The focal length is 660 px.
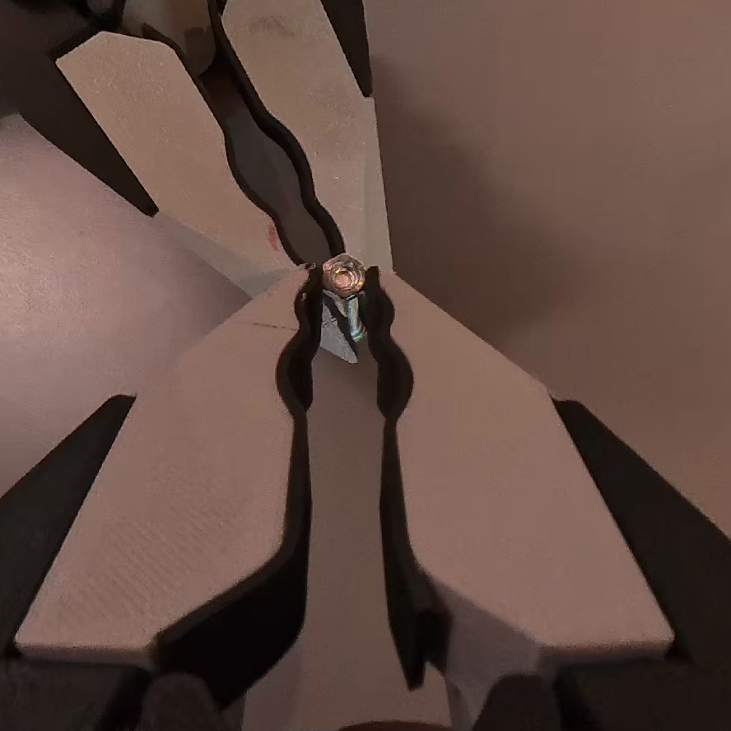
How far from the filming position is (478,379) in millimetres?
100

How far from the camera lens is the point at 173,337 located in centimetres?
24.6

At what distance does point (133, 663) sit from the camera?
63 millimetres

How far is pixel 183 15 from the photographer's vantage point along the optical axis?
0.173 meters

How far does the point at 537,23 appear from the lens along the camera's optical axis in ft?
0.895

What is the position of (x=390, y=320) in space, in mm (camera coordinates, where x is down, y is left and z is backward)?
(-8, -4, -116)

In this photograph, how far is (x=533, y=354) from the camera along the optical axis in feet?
0.820

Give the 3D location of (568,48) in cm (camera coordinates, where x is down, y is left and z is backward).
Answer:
(-13.2, -8.4, -27.1)

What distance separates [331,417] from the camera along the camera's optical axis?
0.243 m

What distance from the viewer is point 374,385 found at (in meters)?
0.246

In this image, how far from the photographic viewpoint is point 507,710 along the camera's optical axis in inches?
2.36
